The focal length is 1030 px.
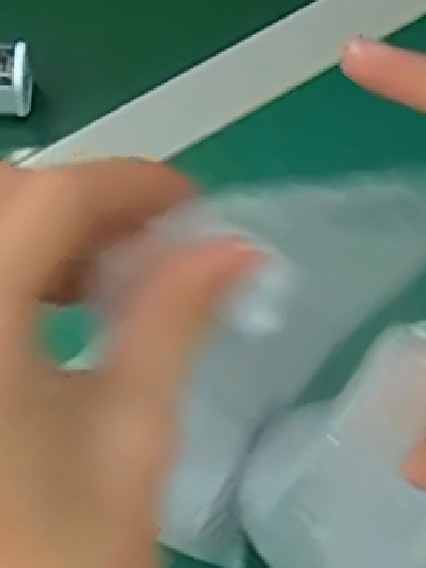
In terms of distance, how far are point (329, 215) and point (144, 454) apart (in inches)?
3.13

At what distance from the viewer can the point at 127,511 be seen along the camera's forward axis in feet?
0.704

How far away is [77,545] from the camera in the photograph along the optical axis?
0.675 ft

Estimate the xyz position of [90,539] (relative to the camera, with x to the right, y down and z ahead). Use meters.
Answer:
(-0.024, 0.049, 0.208)

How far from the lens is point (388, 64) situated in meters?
0.244

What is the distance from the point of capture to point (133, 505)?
21.6 cm

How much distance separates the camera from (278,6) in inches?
29.76

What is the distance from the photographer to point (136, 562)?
214 millimetres

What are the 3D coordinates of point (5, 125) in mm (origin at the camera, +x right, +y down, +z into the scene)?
(-112, -85, 543)

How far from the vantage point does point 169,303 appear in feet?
0.768

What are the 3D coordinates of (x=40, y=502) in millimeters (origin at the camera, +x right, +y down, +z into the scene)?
(-33, 42, 203)

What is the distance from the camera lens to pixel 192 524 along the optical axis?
0.364m

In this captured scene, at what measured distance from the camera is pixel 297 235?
26.5 centimetres
